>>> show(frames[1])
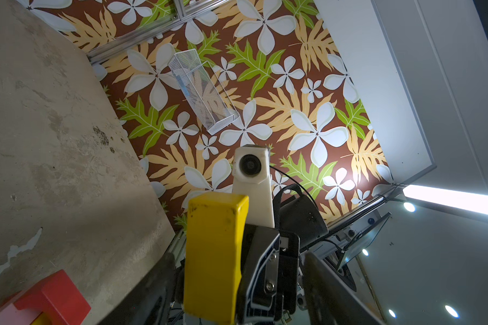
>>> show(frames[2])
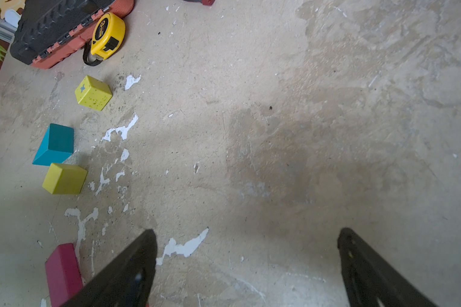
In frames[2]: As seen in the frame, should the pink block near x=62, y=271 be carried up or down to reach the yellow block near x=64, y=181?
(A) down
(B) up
B
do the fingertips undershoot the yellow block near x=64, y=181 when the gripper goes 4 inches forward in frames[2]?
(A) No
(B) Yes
B
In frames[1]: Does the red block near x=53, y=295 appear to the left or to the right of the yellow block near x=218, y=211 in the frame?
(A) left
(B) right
A
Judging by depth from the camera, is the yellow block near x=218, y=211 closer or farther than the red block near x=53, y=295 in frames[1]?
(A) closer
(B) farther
A
